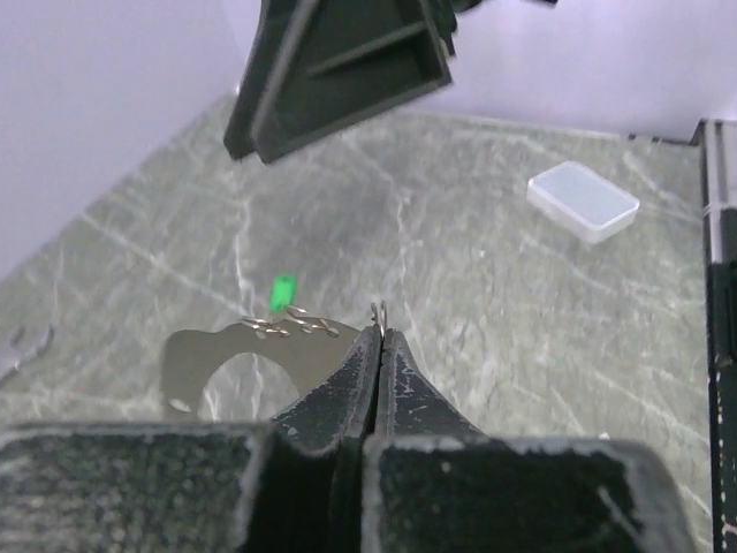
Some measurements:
Which is closest to the camera between the surface at (270, 53) and the surface at (411, 153)?
the surface at (270, 53)

Measure the surface at (258, 436) to the surface at (270, 53), straight line.
roughly 23.7 cm

What's the camera depth reading for the surface at (142, 286)?
roughly 54.0 cm

dist the surface at (523, 263) to the surface at (4, 369)?
roughly 50.1 cm

depth of the surface at (4, 369)
roughly 47.9 cm

How distant is the surface at (411, 153) from the surface at (640, 150)?
roughly 28.8 cm

